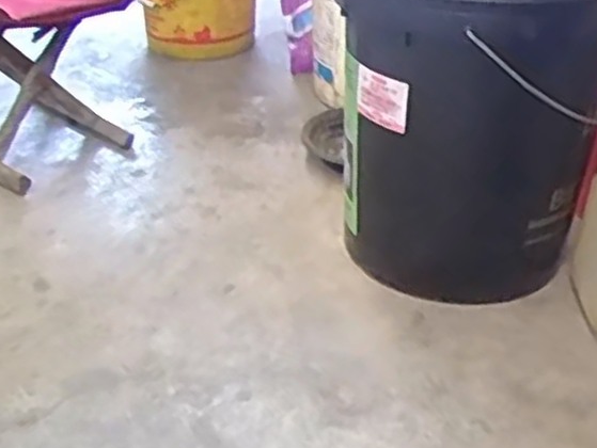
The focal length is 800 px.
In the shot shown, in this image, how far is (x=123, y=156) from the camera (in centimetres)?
123.0

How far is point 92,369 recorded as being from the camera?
2.684 ft

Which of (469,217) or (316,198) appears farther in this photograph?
(316,198)

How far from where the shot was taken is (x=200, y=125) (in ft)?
4.357

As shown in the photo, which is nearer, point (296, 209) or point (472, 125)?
point (472, 125)

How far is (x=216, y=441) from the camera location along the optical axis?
28.97 inches

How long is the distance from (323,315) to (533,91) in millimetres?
329

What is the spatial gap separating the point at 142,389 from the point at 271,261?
0.872ft

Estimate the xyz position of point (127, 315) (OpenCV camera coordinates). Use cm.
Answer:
(-19.3, 10.3, 88.8)

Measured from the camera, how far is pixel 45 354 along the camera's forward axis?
83.9cm

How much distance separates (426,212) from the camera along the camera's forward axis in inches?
34.28

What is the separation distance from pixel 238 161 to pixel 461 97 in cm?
49.3

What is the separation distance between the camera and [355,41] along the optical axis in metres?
0.854

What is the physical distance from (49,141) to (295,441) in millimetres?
764

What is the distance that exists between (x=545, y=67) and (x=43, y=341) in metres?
0.589

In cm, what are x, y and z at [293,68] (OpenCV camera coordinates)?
(-1.1, -29.4, 150.9)

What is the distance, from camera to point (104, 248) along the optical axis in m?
1.017

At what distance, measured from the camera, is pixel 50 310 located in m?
0.902

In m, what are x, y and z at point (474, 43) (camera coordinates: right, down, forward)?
(0.161, -0.165, 0.739)

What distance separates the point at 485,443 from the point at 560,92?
34.3cm

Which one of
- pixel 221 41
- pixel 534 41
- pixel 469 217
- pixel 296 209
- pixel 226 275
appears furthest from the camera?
pixel 221 41

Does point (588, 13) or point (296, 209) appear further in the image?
point (296, 209)

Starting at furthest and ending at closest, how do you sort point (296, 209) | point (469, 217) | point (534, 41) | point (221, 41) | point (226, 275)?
point (221, 41) → point (296, 209) → point (226, 275) → point (469, 217) → point (534, 41)
